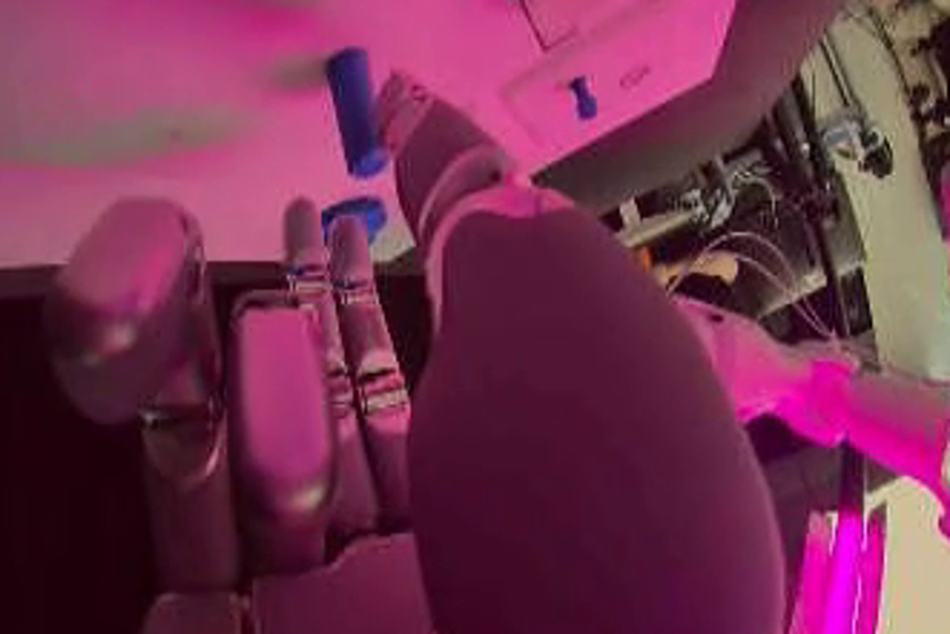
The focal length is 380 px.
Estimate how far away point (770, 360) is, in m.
0.38
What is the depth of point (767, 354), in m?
0.38
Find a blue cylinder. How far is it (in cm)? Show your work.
Pixel: (357, 116)
Opposite edges: (344, 49), (369, 176)
Apparent size = √((369 - 344)² + (176 - 49)²) = 129 px
Real size ≈ 4.4 cm
Distance = focal length × real size / apparent size = 380 × 4.4 / 129 = 13.0 cm
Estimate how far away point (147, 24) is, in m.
0.09
